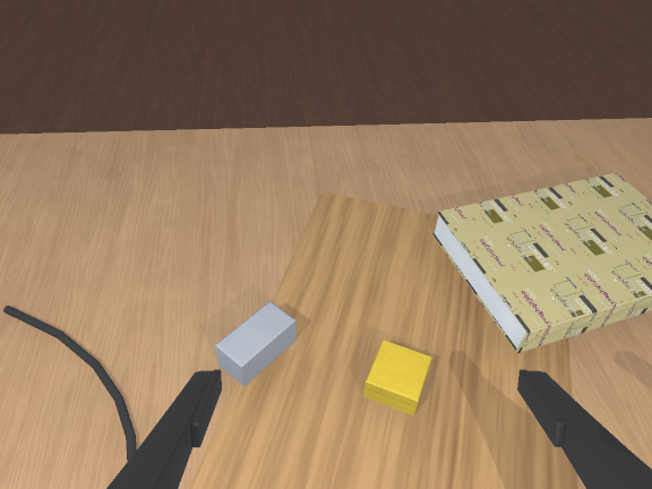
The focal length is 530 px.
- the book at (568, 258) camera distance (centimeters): 44.0
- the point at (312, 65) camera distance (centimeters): 277.3
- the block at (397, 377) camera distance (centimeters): 36.0
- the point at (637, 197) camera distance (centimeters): 50.3
